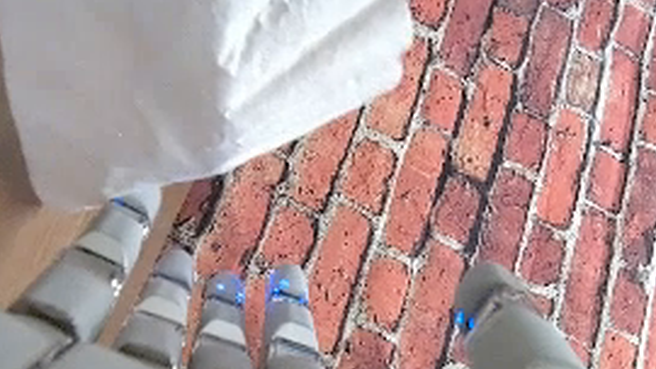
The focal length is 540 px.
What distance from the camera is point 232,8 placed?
0.099 meters

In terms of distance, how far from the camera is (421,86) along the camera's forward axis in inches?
31.71

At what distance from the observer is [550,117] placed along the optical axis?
33.29 inches

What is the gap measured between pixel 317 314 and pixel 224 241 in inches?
5.50

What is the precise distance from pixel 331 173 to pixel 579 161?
0.383 m

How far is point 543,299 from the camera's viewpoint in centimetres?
73.6

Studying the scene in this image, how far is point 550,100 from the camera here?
856 mm

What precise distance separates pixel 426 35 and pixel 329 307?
41.4cm

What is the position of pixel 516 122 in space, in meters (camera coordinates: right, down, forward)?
(0.273, -0.079, 0.826)

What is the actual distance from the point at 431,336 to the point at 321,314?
0.144 meters

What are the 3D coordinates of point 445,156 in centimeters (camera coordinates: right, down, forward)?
(16.1, -3.2, 77.5)

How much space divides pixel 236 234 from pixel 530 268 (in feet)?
1.321

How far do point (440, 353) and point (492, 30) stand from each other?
471mm

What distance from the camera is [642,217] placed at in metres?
0.827

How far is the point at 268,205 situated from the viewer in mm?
681

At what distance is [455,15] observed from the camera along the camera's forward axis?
0.868 metres

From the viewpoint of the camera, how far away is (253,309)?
628mm

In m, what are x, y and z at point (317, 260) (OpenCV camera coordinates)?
(-0.016, 0.091, 0.672)
